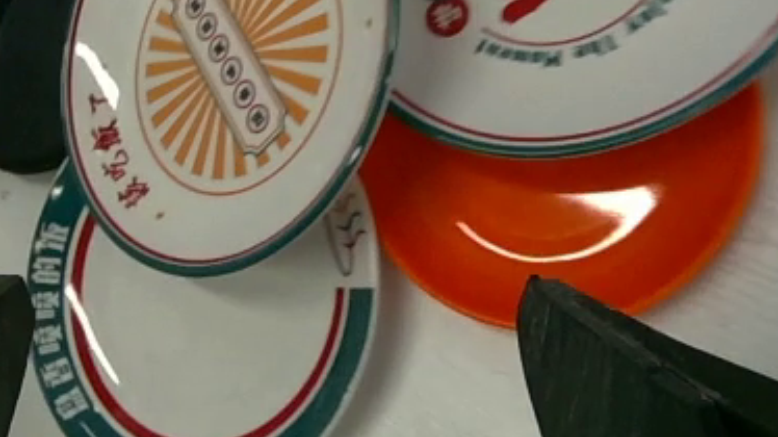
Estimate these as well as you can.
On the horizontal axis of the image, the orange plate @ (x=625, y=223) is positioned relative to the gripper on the right.
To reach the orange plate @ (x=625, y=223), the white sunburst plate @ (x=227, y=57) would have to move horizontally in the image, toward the right.
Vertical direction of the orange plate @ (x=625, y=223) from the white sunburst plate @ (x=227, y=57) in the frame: down
